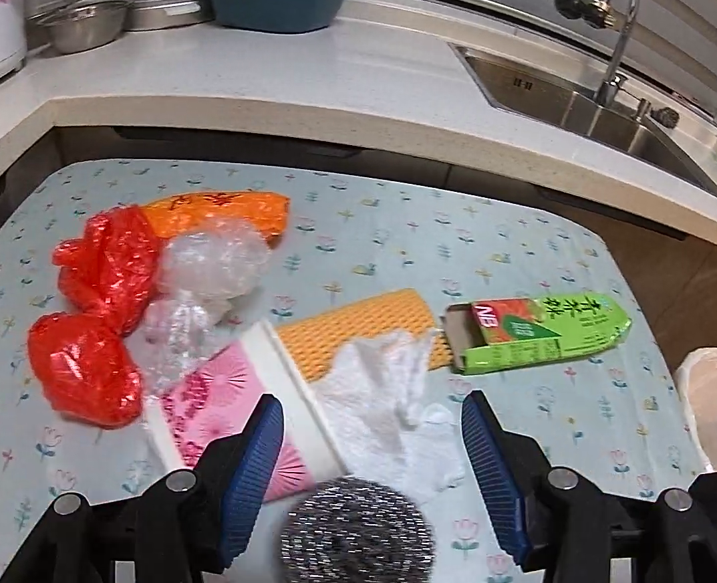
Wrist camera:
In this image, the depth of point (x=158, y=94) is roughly 14.7 in.
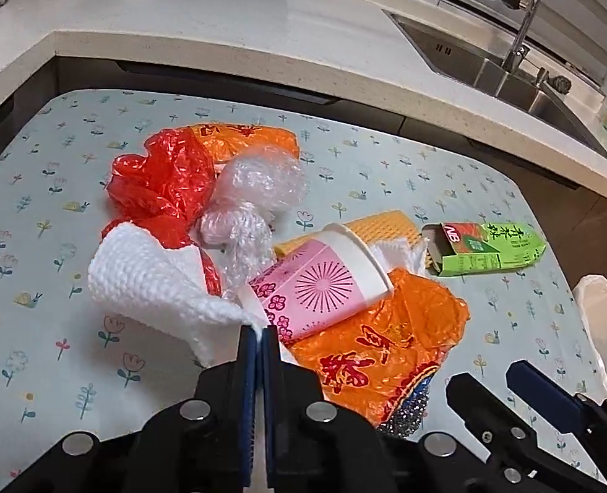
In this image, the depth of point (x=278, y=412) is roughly 3.4 in.
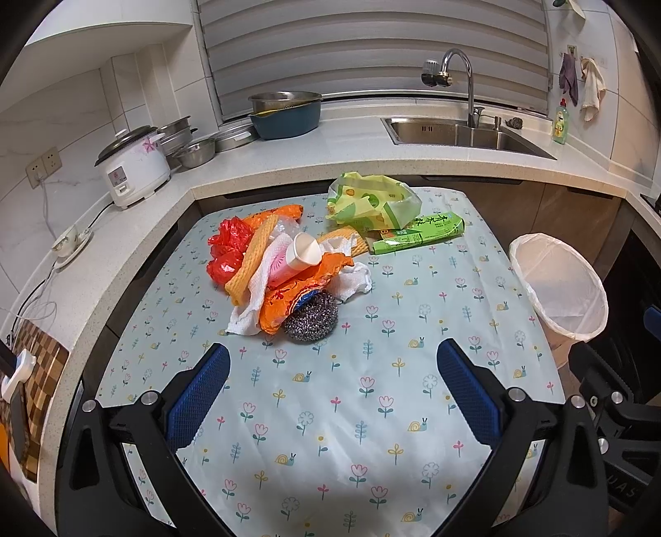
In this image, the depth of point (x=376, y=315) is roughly 12.5 in.
